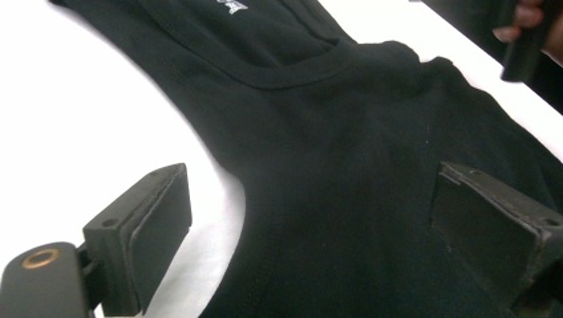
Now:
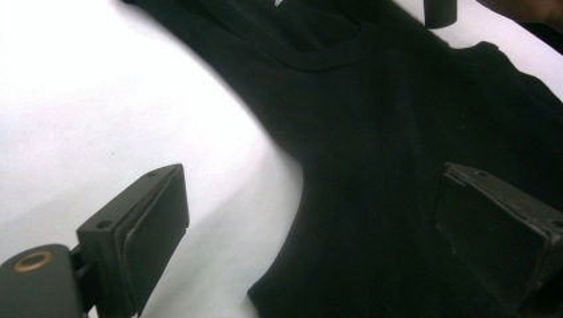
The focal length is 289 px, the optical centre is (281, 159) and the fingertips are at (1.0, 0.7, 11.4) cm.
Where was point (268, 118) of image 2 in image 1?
[212, 138]
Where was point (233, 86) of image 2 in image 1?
[173, 100]
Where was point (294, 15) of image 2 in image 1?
[250, 26]
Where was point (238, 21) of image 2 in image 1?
[184, 28]
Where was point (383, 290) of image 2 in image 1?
out of view
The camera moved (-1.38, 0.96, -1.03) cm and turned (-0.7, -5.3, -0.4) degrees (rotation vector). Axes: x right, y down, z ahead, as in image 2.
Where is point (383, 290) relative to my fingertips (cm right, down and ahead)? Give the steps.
Match in image 1: out of view, so can't triangulate
Depth by eye: about 12.9 cm
Right of the camera = (x - centre x) * depth / focal length = (383 - 281) * 12.9 / 289 = 4.6 cm
Down from the camera = (y - centre y) * depth / focal length = (290 - 159) * 12.9 / 289 = 5.8 cm
Offset = (right, down, depth) - fingertips = (4.6, 5.8, 12.9) - (1.0, 0.7, 11.4) = (3.6, 5.1, 1.5) cm
Would the fingertips close on that exact spot? no
